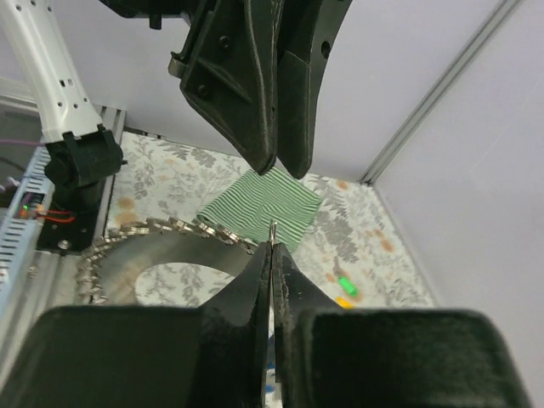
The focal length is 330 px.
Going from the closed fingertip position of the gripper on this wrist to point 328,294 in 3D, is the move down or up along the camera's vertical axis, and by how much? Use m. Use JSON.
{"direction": "down", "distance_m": 0.149}

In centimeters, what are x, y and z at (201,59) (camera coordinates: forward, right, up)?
(18.9, -4.2, 8.5)

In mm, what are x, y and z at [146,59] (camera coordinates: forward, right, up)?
(688, -268, 310)

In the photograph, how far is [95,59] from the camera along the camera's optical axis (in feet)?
2.20

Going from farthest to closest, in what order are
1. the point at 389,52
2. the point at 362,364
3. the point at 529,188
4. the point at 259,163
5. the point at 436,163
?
the point at 436,163 → the point at 389,52 → the point at 529,188 → the point at 259,163 → the point at 362,364

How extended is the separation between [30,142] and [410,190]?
34.87 inches

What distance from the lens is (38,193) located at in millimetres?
530

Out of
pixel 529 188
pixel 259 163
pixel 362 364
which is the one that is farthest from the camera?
pixel 529 188

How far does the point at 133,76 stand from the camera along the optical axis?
710 mm

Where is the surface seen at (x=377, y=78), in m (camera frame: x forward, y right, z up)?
(0.823, 0.256, 0.321)

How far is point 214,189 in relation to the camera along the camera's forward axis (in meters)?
0.71

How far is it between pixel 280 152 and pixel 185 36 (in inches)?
23.75

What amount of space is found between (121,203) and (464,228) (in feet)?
2.40

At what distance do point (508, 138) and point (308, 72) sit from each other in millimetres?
705

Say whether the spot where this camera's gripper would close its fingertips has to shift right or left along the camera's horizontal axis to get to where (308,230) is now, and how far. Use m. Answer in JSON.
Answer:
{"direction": "right", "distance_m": 0.077}

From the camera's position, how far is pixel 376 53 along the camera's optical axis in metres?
0.77

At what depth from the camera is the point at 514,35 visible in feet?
2.35

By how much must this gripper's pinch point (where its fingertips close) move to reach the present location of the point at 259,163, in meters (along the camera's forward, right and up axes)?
(0.014, -0.007, 0.040)

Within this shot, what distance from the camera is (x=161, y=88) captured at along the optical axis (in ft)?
2.43

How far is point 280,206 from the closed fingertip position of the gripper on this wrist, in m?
0.60

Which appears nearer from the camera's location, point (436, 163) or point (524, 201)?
point (524, 201)

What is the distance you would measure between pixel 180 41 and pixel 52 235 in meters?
0.45

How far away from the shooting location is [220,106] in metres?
0.19

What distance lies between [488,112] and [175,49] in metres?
0.70

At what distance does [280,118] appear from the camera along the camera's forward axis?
0.19 metres

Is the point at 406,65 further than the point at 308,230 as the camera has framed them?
Yes
